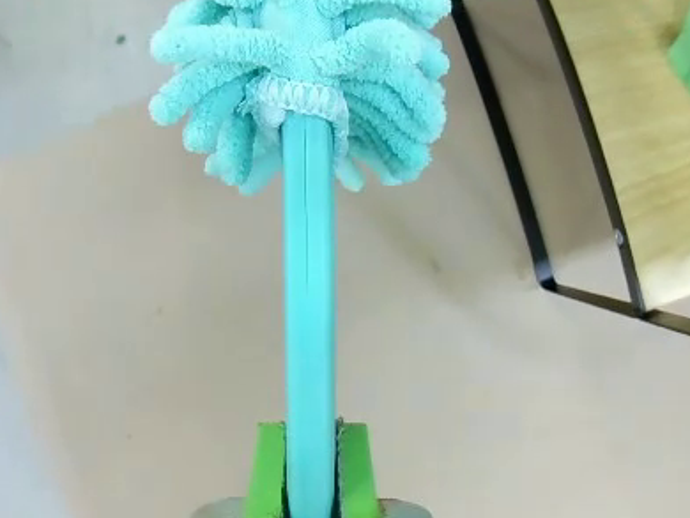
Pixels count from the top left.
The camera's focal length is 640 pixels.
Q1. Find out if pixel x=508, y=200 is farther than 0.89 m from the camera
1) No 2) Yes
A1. 1

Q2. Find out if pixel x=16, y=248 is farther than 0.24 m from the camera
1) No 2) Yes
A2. 2

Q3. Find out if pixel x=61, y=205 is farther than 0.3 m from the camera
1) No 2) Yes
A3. 2

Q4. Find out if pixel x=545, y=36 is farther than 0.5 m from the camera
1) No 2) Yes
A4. 1

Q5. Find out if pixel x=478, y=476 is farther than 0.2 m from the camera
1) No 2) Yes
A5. 2

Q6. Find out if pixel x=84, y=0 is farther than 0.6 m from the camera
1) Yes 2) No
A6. 1

